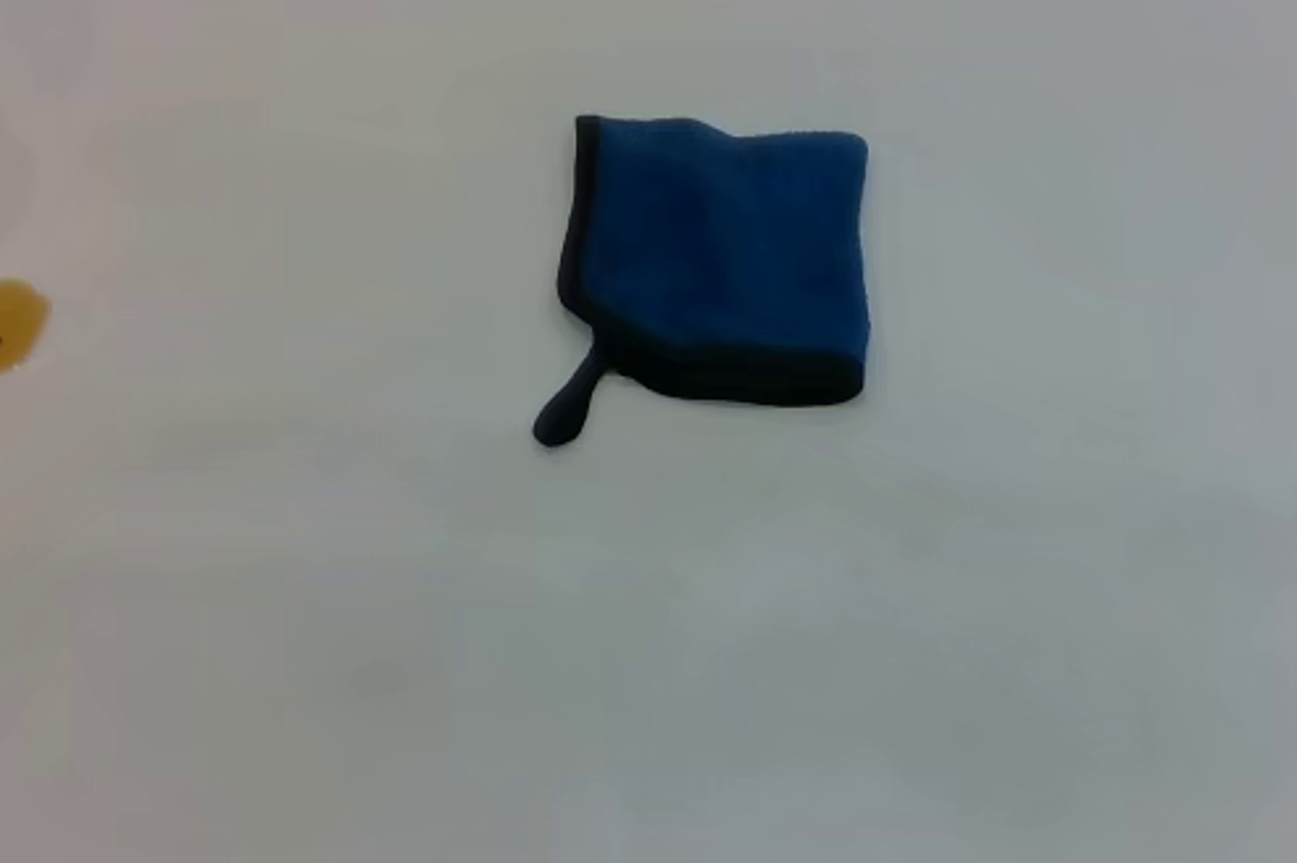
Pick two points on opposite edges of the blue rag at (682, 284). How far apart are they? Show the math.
Real size ≈ 11.1 cm
Edge pixels: (557, 281), (863, 289)
Size in the image = √((863 − 557)² + (289 − 281)²) = 306 px
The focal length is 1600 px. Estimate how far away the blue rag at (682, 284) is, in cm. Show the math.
Depth = focal length × real size ÷ size in the image = 1600 × 11.1 ÷ 306 = 58.0 cm
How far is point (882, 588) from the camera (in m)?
0.531
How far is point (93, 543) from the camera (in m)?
0.540
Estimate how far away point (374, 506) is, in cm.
54.6
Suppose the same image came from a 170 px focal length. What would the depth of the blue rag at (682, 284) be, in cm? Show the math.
Depth = focal length × real size ÷ size in the image = 170 × 11.1 ÷ 306 = 6.2 cm
